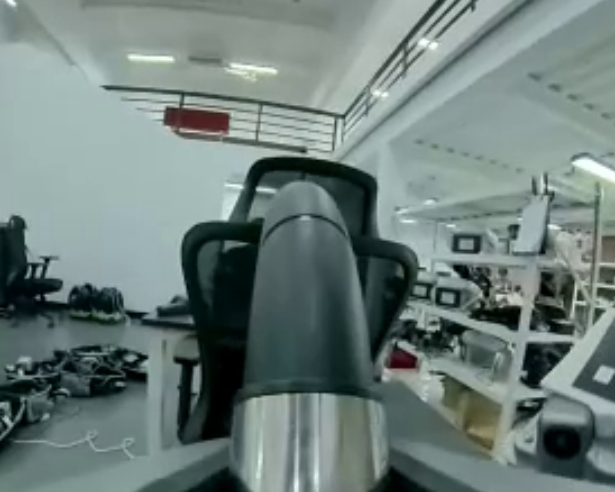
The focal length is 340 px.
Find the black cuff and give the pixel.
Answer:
(304, 290)

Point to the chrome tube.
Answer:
(304, 479)

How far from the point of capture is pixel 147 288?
4020 mm

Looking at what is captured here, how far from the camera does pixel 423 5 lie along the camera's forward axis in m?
4.317

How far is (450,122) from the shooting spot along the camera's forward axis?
9.829 ft

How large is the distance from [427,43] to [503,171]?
2.264m

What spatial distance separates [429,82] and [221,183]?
2800 mm

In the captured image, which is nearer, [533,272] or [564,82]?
[533,272]

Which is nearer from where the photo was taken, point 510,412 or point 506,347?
point 510,412

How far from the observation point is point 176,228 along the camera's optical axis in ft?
13.670

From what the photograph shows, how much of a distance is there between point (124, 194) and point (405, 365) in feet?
13.026

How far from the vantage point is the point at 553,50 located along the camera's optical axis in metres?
1.609

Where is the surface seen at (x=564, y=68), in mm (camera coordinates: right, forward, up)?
(1930, 2091, 1371)

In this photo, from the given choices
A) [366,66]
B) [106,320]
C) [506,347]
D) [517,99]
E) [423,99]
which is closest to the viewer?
[506,347]

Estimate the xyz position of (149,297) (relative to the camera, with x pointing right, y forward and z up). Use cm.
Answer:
(-200.6, 402.7, -63.7)

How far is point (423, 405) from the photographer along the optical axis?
7.975ft

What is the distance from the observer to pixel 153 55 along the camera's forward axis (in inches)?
298.04

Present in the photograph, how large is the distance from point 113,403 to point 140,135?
3407 mm

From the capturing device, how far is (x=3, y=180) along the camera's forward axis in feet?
11.301
